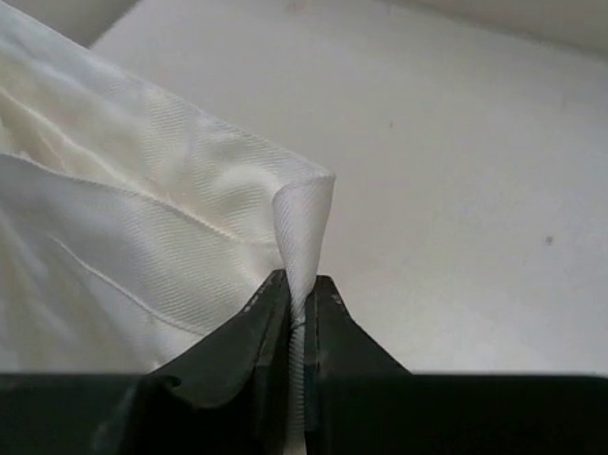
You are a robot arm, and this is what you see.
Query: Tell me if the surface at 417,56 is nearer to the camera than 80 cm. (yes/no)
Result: Yes
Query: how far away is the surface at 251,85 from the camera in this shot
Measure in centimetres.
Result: Approximately 64.8 cm
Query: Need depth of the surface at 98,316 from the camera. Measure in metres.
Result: Approximately 0.208 m
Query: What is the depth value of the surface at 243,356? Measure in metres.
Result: Approximately 0.089 m
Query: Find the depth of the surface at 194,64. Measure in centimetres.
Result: Approximately 70.2 cm
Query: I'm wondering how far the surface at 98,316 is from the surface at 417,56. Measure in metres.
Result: Approximately 0.489 m
